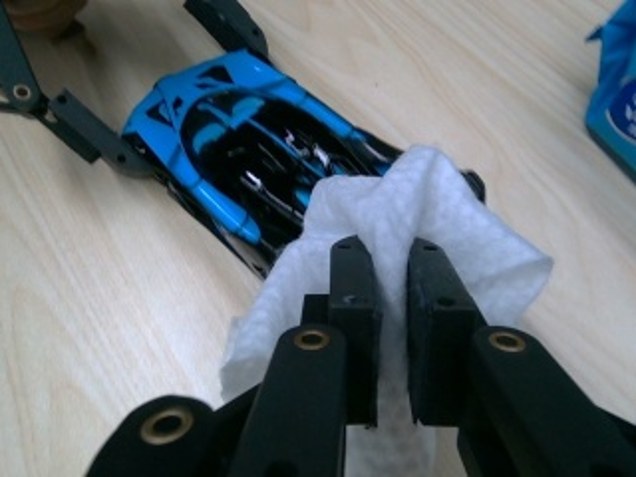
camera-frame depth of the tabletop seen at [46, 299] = 17 cm
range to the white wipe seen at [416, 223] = 9 cm
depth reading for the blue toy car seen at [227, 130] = 16 cm
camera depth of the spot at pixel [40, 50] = 23 cm
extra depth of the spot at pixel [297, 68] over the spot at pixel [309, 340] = 14 cm
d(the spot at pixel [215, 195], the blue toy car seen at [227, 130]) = 3 cm
